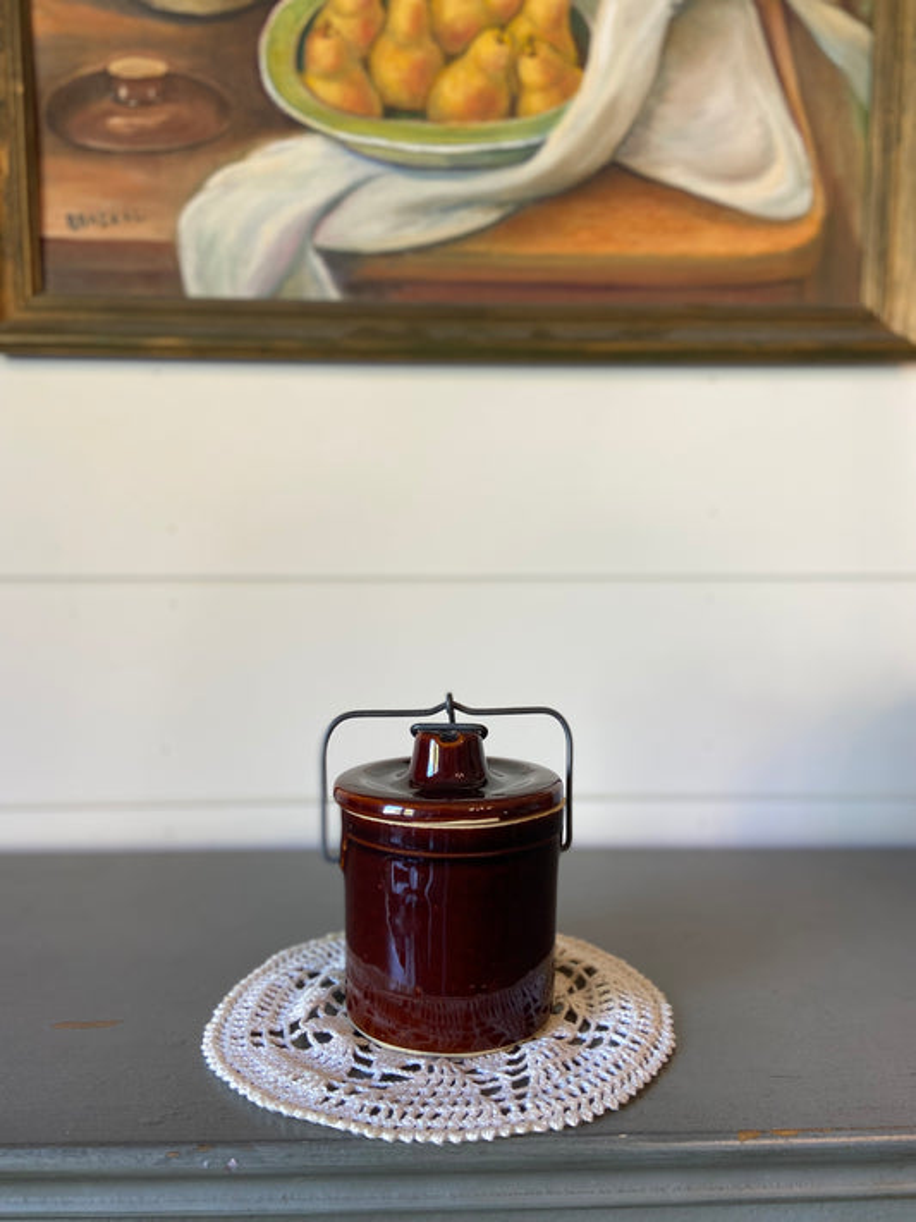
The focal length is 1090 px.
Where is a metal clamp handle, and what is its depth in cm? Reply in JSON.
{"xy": [451, 714], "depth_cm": 50.6}
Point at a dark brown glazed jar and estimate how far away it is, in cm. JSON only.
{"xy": [451, 892], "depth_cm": 45.9}
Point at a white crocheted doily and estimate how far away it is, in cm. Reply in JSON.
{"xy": [437, 1092], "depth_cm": 44.4}
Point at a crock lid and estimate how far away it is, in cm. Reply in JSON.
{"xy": [449, 781], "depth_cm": 47.7}
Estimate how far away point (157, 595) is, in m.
0.749
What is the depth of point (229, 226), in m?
0.719
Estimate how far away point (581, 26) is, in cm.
72.0
